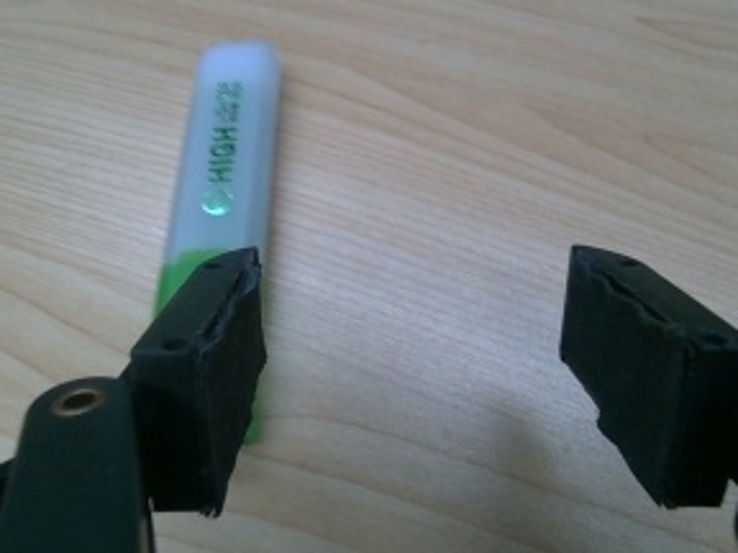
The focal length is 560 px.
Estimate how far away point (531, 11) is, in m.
0.195
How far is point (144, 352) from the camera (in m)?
0.066
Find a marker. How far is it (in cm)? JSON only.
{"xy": [226, 157], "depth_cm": 14.7}
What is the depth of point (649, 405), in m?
0.074
